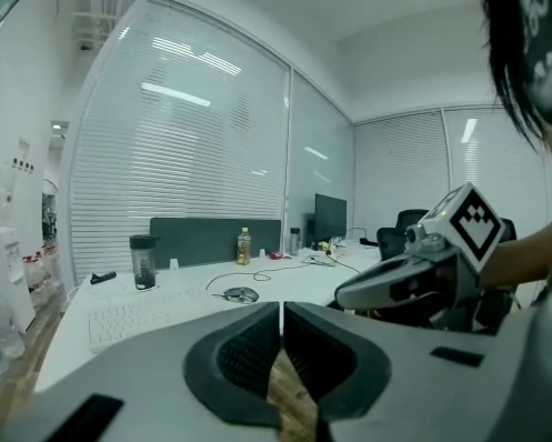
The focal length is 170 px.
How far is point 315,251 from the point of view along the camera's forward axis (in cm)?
124.5

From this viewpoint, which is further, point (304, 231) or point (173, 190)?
point (304, 231)

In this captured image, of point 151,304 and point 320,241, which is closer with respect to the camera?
point 151,304

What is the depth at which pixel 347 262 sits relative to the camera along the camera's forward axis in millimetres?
1038

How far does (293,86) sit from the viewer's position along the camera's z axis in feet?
4.093

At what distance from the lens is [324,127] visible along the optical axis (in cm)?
158.4

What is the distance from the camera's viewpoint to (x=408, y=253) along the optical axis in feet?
0.611

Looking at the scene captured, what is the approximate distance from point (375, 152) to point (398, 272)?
228.5 cm

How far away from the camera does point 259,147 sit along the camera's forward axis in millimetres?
1074

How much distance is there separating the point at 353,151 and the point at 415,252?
7.673ft

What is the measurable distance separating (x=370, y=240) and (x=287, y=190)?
1.404 metres

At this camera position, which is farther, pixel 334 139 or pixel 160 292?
pixel 334 139

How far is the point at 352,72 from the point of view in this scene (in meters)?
1.948

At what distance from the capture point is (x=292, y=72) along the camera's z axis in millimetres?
1204

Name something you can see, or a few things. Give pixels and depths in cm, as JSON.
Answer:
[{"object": "mouse", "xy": [240, 293], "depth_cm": 53.2}]

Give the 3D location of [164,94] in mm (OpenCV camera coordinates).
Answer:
(-572, -642, 641)

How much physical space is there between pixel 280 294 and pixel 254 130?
1.002 meters

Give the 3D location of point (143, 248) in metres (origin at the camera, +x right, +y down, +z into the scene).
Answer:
(-0.464, 0.098, 0.499)
